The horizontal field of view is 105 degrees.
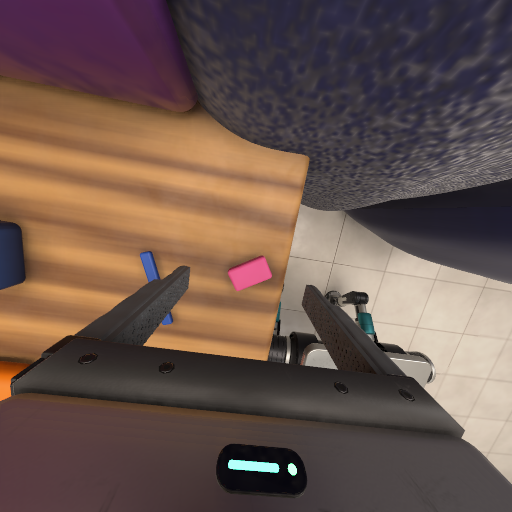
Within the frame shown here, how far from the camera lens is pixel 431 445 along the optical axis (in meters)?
0.05

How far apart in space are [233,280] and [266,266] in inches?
1.73

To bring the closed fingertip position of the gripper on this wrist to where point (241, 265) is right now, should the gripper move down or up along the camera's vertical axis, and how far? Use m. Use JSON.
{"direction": "up", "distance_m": 0.020}

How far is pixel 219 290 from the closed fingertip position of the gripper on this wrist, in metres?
0.07

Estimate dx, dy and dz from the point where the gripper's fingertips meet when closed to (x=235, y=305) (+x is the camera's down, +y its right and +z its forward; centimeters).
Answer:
(3.5, -1.9, 5.8)

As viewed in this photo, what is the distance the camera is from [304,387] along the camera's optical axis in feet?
0.21

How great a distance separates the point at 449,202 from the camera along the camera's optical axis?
49.9 cm

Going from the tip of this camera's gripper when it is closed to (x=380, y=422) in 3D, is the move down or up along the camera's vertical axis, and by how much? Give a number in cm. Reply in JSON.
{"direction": "down", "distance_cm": 1.7}

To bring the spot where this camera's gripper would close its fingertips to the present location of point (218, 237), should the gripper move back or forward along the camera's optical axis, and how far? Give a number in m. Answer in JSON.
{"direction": "forward", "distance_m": 0.037}

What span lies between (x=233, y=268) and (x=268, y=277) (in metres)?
0.04

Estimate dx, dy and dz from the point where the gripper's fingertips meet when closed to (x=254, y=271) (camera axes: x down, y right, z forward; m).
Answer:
(-0.013, 0.007, 0.033)

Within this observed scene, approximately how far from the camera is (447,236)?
50.8cm

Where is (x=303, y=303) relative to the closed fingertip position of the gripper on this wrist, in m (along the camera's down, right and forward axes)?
(0.018, 0.059, 0.000)

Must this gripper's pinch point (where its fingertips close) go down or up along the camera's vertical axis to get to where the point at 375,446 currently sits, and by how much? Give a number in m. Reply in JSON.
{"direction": "down", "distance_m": 0.016}

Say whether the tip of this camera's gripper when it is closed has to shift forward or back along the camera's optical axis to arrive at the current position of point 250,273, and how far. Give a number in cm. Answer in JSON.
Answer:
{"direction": "forward", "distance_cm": 3.3}

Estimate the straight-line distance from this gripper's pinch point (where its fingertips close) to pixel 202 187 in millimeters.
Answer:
126

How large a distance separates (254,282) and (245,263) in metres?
0.03

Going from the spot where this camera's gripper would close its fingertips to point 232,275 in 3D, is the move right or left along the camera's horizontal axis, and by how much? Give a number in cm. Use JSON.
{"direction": "left", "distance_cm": 2.0}

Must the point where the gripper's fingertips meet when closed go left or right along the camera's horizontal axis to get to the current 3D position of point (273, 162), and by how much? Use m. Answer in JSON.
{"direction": "right", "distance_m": 0.029}

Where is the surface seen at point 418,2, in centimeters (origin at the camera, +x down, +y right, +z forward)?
(-12.0, 7.7, 9.3)
